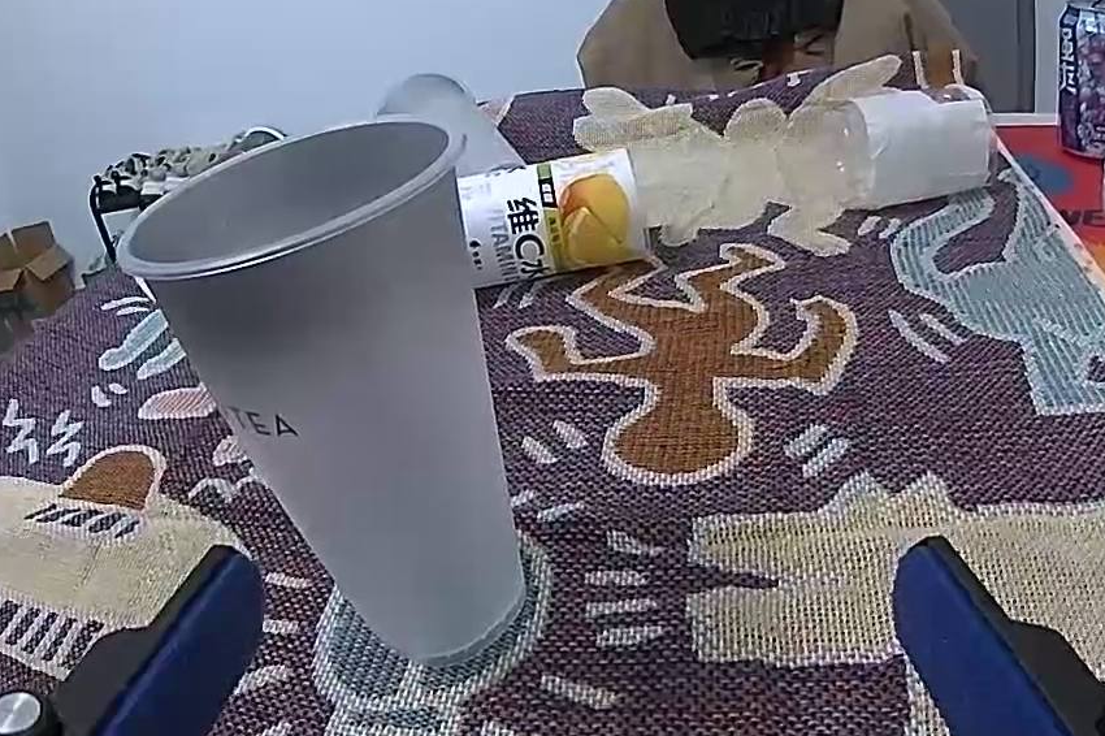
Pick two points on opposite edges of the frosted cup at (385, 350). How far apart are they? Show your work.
Actual span: about 14.0 cm
Endpoints: (254, 151), (518, 552)
Apparent span = sqrt((518 - 254)^2 + (552 - 151)^2) = 480 px
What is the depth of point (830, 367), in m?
0.33
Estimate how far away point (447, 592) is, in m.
0.21
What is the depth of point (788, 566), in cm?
24.0
